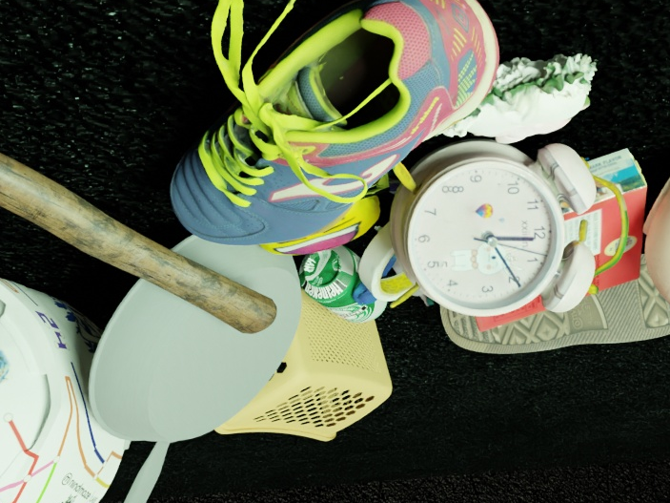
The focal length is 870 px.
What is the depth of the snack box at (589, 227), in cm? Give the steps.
Edges: (619, 150), (489, 329)
Actual size ≈ 17.1 cm
Size in pixels = √((619 - 489)² + (329 - 150)²) = 221 px
Distance = focal length × actual size / size in pixels = 870 × 17.1 / 221 = 67.3 cm
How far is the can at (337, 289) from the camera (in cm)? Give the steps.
Edges: (318, 251), (360, 322)
Actual size ≈ 7.2 cm
Size in pixels = √((360 - 318)² + (322 - 251)²) = 82 px
Distance = focal length × actual size / size in pixels = 870 × 7.2 / 82 = 76.4 cm
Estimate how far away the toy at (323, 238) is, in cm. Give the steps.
Edges: (265, 249), (378, 197)
Actual size ≈ 9.1 cm
Size in pixels = √((378 - 265)² + (249 - 197)²) = 124 px
Distance = focal length × actual size / size in pixels = 870 × 9.1 / 124 = 63.8 cm
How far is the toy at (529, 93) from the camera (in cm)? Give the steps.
Edges: (442, 132), (595, 63)
Actual size ≈ 9.8 cm
Size in pixels = √((595 - 442)² + (132 - 63)²) = 168 px
Distance = focal length × actual size / size in pixels = 870 × 9.8 / 168 = 50.8 cm
